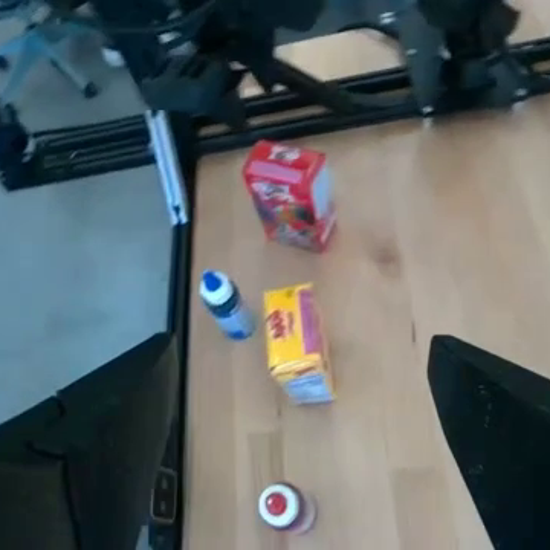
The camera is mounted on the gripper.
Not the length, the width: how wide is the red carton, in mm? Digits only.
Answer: 92
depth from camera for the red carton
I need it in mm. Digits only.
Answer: 467
